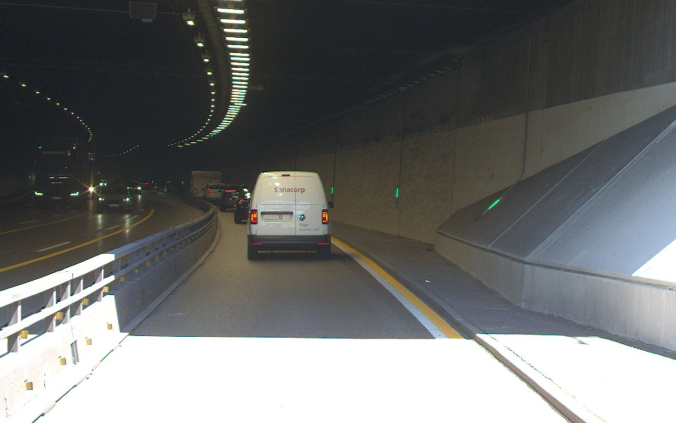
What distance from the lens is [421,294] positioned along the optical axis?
2263cm

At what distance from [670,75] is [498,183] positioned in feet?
42.8

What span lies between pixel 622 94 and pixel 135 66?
92.7 ft

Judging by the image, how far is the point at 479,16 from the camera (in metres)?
30.8

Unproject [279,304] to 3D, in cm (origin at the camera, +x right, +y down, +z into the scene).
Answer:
(-74, 118, 2034)

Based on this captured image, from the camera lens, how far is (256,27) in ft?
112

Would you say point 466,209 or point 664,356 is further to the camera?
point 466,209

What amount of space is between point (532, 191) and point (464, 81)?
1214 centimetres

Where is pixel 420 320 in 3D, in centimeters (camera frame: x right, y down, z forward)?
(95, 123, 1825)

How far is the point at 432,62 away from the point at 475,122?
165 inches

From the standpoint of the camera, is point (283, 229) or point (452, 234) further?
point (452, 234)

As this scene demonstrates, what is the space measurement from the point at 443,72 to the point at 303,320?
85.3ft

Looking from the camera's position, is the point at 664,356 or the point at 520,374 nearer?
the point at 520,374

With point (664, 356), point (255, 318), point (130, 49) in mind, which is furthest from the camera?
point (130, 49)

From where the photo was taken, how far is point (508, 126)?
3462 cm

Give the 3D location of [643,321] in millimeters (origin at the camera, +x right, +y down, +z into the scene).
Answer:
(3063, 1091, 16066)

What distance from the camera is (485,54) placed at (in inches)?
1492

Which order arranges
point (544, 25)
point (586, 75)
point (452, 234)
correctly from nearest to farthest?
1. point (586, 75)
2. point (544, 25)
3. point (452, 234)

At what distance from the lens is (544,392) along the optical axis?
12.2 m

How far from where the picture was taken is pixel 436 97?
45.7 metres

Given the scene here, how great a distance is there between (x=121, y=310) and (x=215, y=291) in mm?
7814

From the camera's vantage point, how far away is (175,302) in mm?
20308

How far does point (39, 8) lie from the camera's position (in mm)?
34371
